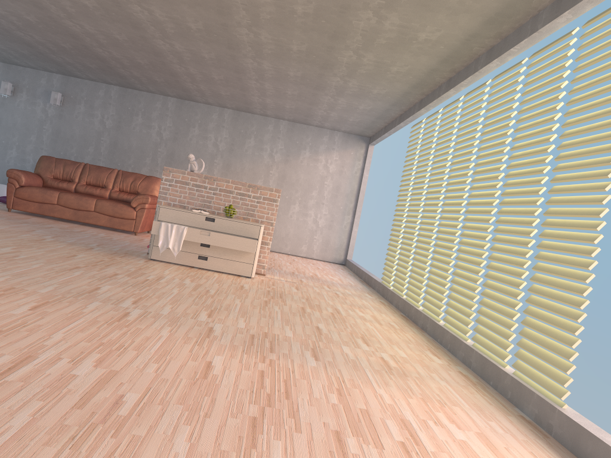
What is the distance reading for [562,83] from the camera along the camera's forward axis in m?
3.16

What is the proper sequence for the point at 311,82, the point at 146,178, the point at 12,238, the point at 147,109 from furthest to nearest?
the point at 147,109 > the point at 146,178 > the point at 311,82 > the point at 12,238

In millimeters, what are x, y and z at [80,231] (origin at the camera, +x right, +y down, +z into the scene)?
(-3112, 29, 7310)

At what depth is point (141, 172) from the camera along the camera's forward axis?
9.80 metres

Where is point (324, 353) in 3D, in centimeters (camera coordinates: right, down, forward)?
(12, 77, 326)

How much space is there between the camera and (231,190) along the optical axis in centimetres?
628

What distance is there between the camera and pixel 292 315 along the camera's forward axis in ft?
14.0

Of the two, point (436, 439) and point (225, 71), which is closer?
point (436, 439)

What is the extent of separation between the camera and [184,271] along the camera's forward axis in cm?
547

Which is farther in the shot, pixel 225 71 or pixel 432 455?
pixel 225 71

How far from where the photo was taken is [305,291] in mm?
5737

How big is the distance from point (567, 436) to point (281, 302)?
109 inches

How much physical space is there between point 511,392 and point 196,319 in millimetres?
1987

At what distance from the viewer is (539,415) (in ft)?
8.79

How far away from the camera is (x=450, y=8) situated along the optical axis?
12.4 ft

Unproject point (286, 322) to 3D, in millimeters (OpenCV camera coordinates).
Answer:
(-145, 699, 3963)

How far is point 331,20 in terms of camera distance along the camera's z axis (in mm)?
4469

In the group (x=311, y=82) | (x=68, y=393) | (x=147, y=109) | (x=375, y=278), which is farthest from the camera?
(x=147, y=109)

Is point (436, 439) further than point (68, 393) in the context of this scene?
Yes

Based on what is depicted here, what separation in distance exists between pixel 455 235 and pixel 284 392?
2531 millimetres

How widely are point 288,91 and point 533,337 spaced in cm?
538

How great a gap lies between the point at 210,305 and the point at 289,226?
19.7 feet

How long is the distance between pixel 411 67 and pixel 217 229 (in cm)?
266
